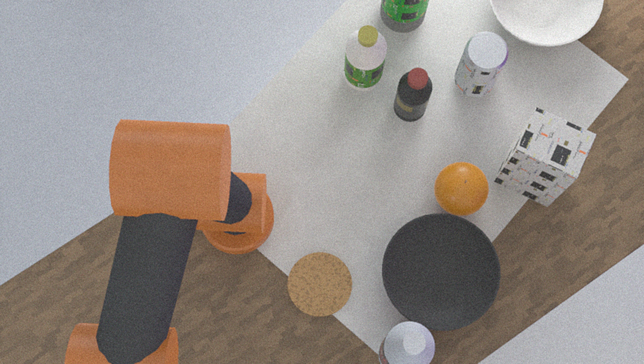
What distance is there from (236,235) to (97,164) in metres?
1.130

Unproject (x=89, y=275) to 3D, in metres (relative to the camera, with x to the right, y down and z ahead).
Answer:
(-0.360, 0.145, 1.453)

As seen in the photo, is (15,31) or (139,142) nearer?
(139,142)

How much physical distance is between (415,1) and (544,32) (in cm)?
25.3

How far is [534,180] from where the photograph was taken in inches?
55.07

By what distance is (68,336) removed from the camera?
4.689ft

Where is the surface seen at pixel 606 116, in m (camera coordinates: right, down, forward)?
(0.462, -0.107, 1.524)

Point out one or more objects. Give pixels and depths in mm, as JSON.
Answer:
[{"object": "bottle", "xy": [407, 345], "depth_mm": 1228}]

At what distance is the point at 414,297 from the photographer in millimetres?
1439

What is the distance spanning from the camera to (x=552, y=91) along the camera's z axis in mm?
1532

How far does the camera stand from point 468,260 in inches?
57.24

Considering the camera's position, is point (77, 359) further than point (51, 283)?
No

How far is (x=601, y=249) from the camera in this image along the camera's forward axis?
57.77 inches

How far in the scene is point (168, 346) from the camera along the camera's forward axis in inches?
35.82

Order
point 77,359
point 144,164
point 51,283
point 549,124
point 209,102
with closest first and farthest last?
point 144,164
point 77,359
point 549,124
point 51,283
point 209,102

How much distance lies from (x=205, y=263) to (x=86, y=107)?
117.8 centimetres

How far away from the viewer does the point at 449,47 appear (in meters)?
1.551

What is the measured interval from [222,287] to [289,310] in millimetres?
109
